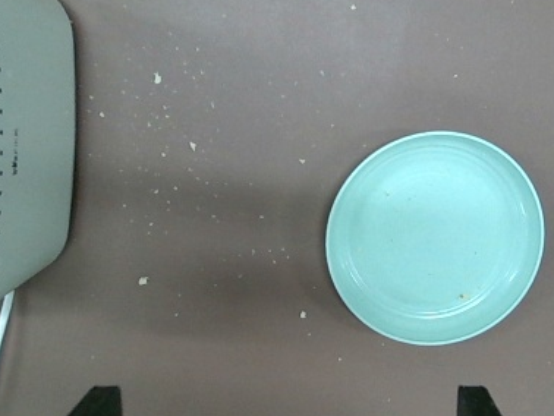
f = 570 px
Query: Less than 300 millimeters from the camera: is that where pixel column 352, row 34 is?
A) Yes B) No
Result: B
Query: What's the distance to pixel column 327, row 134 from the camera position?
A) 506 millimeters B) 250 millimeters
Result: A
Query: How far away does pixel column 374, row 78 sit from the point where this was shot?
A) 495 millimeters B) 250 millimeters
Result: A
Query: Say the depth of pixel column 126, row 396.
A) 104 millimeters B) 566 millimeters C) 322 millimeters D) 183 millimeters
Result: B
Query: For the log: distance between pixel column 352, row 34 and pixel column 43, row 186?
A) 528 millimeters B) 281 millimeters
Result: B
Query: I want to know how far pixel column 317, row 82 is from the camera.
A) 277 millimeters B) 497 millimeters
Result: B
